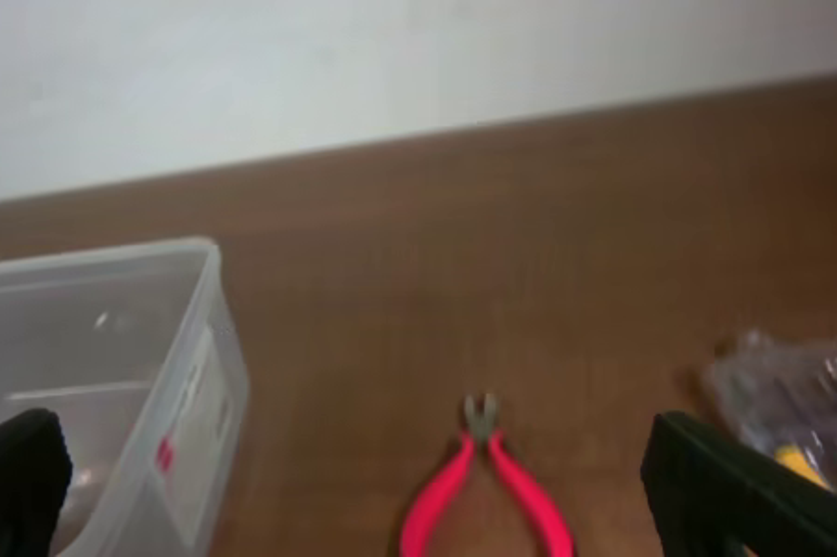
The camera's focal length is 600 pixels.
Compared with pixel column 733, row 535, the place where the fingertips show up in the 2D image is higher.
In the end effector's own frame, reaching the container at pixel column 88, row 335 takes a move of 6 inches to the left, 6 inches down and 9 inches forward.
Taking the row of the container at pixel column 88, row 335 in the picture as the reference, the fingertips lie below it.
